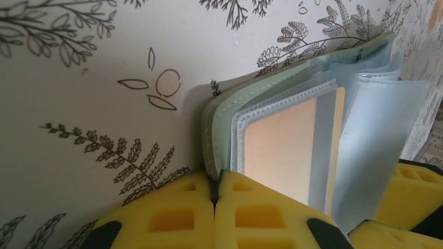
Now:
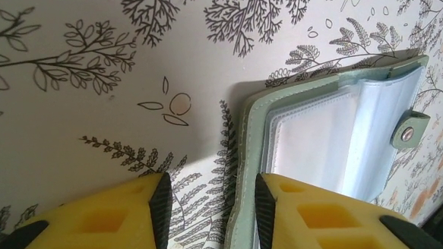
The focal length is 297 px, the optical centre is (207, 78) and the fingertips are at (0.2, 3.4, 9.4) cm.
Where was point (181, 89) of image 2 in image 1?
[170, 65]
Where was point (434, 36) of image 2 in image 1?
[398, 24]
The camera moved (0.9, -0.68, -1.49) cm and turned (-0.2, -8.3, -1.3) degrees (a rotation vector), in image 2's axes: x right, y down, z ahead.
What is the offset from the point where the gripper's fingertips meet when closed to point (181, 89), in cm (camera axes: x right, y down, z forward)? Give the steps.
Same point in image 1: (170, 65)
Lens distortion: small
Corrected for the turn = (170, 65) rotated by (0.2, 8.3, 1.3) degrees = (214, 64)
Parallax in x = 214 - 181 = 33 px
Pixels from centre = 214 - 207 = 7 px
Depth = (focal length * move right - pixels from centre * move ahead) / parallax = (297 * 0.9 - 7 * (-1.49)) / 33 = (267.3 - (-10.43)) / 33 = 277.73 / 33 = 8.4 cm
Right of the camera = (x - centre x) * depth / focal length = (181 - 207) * 8.4 / 297 = -0.7 cm
Down from the camera = (y - centre y) * depth / focal length = (89 - 78) * 8.4 / 297 = 0.3 cm
Offset = (right, down, depth) - fingertips = (-0.7, 0.3, 8.4) - (0.2, 3.4, 9.4) = (-0.9, -3.1, -1.0) cm
Would closing now pinch that exact spot? no
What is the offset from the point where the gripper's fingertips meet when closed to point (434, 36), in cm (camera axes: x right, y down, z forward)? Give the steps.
Same point in image 1: (398, 24)
Lens distortion: small
Corrected for the turn = (398, 24) rotated by (0.2, 8.3, 1.3) degrees = (467, 22)
Parallax in x = 467 - 434 = 33 px
Pixels from centre = 467 - 207 = 260 px
Depth = (focal length * move right - pixels from centre * move ahead) / parallax = (297 * 0.9 - 260 * (-1.49)) / 33 = (267.3 - (-387.4)) / 33 = 654.7 / 33 = 19.8 cm
Right of the camera: about 15.3 cm
Down from the camera: about -2.8 cm
Offset = (right, down, depth) - fingertips = (15.3, -2.8, 19.8) - (0.2, 3.4, 9.4) = (15.1, -6.2, 10.4) cm
Would closing now pinch that exact spot? no
